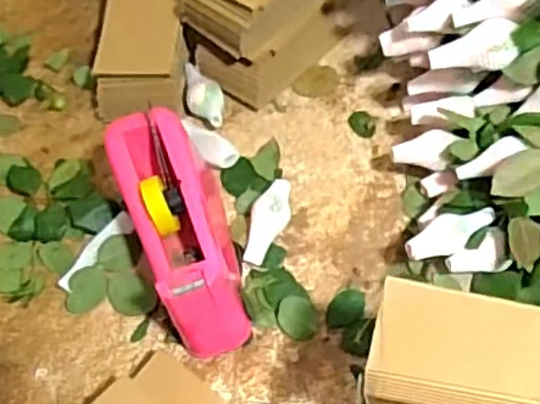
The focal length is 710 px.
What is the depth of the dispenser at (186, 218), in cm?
62.4
